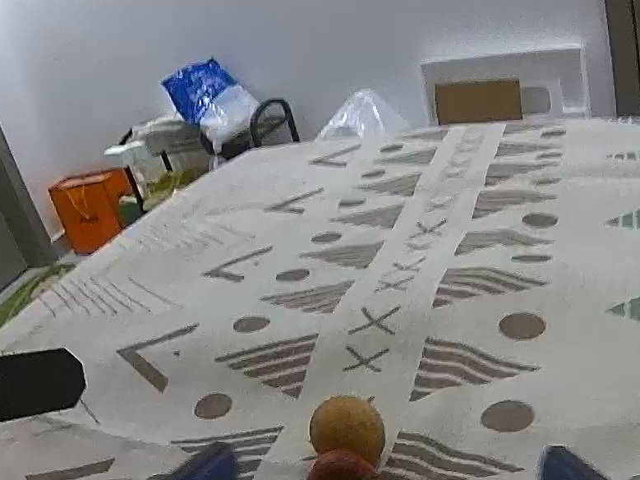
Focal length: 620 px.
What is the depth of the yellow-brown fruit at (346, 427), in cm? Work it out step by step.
Real size ≈ 2.7 cm
Opposite edges: (310, 419), (385, 436)
Apparent size = √((385 - 310)² + (436 - 419)²) = 77 px
Depth = focal length · real size / apparent size = 620 · 2.7 / 77 = 21.7 cm
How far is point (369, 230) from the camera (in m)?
0.36
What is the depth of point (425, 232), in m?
0.34
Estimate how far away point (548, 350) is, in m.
0.23
